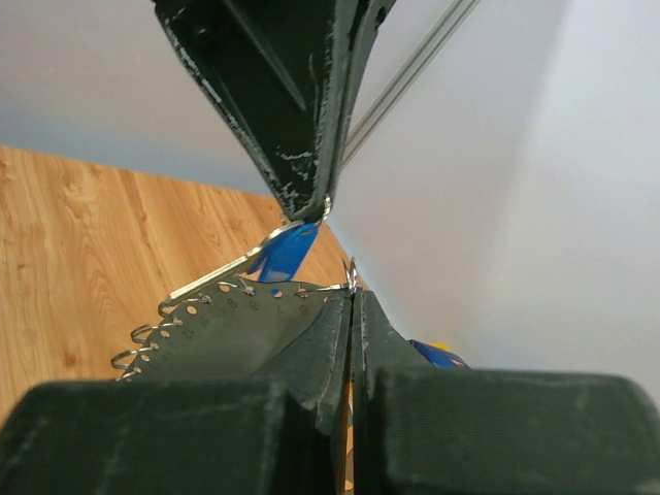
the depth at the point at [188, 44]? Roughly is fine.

15 centimetres

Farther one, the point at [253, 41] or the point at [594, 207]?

the point at [594, 207]

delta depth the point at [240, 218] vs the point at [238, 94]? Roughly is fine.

70 centimetres

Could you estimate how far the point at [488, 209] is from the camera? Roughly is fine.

81 centimetres

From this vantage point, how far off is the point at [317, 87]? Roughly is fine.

14 centimetres

